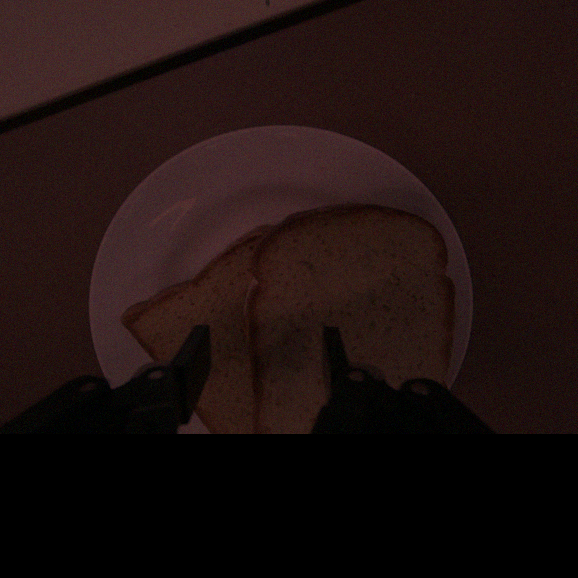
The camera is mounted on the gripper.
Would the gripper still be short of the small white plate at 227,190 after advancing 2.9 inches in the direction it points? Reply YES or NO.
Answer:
NO
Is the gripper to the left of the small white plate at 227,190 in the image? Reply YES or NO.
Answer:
NO
